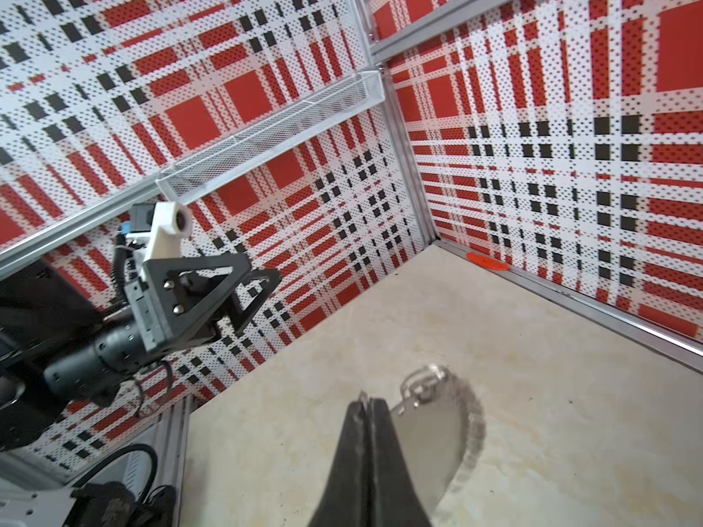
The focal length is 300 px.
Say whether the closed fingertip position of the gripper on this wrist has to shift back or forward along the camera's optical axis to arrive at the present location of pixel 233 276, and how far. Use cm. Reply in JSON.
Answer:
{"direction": "forward", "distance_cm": 16.3}

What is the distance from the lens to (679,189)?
325 millimetres

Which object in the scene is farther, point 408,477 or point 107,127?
point 107,127

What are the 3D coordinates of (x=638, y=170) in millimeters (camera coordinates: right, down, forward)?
(362, -110, 350)

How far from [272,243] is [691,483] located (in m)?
0.728

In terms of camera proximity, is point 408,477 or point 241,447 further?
point 241,447

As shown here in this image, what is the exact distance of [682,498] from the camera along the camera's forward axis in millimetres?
279

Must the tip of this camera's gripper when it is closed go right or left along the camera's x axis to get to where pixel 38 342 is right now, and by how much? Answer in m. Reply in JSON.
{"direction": "left", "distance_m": 0.256}

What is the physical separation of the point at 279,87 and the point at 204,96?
0.145 m

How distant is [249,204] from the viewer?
0.668 metres

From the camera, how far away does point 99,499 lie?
40.4 centimetres

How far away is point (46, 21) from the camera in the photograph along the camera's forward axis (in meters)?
0.473

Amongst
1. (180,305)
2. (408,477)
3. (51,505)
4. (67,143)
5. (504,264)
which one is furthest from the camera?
(504,264)

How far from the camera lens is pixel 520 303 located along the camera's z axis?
539 mm

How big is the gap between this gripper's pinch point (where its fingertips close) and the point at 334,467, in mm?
28

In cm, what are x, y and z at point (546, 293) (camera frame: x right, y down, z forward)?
(36.8, 5.2, 53.6)

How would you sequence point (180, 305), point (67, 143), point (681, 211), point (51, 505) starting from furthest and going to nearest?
point (67, 143), point (51, 505), point (681, 211), point (180, 305)

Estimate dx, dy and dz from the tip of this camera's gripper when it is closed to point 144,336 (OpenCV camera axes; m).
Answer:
(-0.172, 0.007, 0.156)

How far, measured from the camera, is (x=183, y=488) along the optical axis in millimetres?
547

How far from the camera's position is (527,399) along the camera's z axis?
0.408m

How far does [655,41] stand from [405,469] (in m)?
0.438

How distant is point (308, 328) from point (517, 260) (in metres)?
0.548

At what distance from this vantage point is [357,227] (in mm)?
785

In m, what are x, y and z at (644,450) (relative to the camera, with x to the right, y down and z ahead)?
(0.328, 0.196, 0.316)

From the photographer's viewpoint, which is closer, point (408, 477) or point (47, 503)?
point (408, 477)

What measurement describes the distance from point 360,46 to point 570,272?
61.7 cm

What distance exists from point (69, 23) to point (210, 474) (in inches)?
28.80
